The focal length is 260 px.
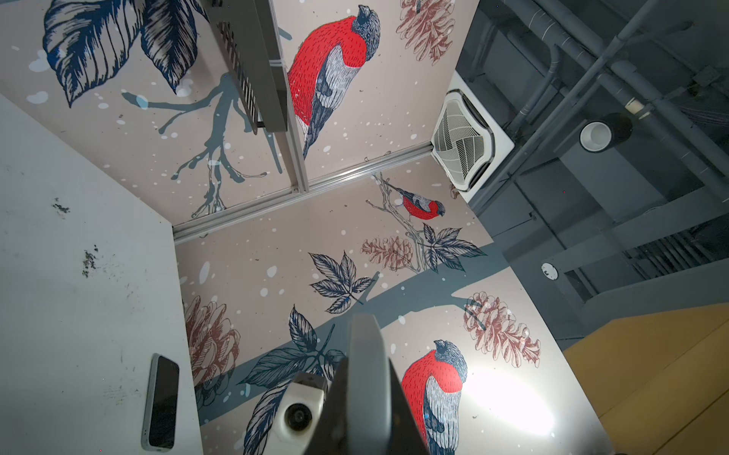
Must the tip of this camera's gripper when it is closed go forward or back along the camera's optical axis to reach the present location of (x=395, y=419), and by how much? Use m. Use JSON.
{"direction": "back", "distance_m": 0.030}

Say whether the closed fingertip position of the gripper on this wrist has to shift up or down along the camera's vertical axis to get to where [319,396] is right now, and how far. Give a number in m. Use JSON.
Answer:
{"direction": "down", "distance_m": 0.079}

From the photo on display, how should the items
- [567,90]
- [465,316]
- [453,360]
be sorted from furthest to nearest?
[567,90], [465,316], [453,360]

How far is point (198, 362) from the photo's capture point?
2.264ft

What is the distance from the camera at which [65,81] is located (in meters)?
0.425

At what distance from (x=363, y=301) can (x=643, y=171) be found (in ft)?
6.357

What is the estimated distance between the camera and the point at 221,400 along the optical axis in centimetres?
65.8

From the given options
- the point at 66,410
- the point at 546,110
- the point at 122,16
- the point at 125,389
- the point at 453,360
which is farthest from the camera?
the point at 546,110

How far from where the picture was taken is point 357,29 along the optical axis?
0.568 metres

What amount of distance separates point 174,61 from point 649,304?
2.307m

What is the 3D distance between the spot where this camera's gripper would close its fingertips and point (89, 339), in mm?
527

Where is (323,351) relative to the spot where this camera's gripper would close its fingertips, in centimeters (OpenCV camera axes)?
(-10.8, 28.4, 61.3)

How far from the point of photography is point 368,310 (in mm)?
755

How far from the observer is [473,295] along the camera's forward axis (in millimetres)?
782

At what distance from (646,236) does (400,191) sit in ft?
5.502

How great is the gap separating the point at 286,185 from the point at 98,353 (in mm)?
590

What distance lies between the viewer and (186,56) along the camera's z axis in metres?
0.473

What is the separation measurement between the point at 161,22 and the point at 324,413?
1.948ft

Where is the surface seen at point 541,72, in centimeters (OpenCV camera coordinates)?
(129.5, -101.1, 186.0)

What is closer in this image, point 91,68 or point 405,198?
point 91,68

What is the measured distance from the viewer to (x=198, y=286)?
76.8 centimetres

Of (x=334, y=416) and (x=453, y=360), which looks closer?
(x=334, y=416)

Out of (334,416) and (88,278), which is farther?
(88,278)

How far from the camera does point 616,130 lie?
1.336m

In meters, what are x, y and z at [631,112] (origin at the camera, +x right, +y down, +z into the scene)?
(1.448, -0.554, 1.381)

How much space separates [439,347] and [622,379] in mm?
903

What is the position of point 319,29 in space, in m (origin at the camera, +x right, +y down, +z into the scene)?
(-0.092, -0.375, 0.535)
